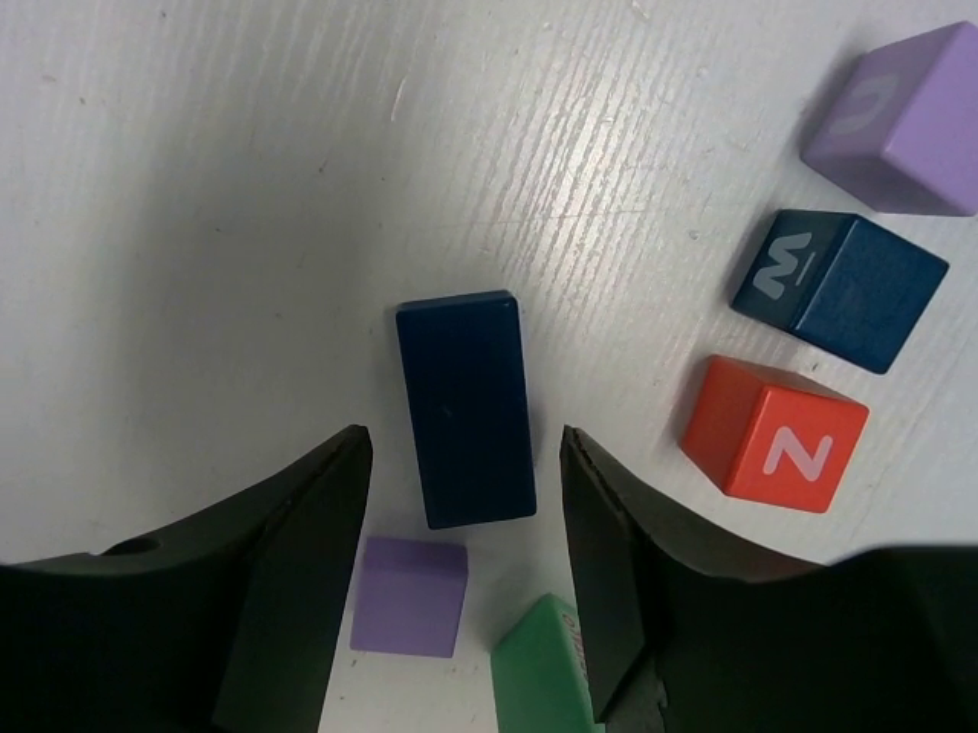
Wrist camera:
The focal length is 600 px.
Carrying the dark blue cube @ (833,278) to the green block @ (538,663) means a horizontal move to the left in the frame.
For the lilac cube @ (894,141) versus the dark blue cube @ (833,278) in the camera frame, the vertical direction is up.
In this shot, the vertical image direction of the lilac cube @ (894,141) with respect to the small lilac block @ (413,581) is up.
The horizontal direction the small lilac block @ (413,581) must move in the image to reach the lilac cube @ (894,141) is right.
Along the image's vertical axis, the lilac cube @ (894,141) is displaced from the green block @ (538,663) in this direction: up.
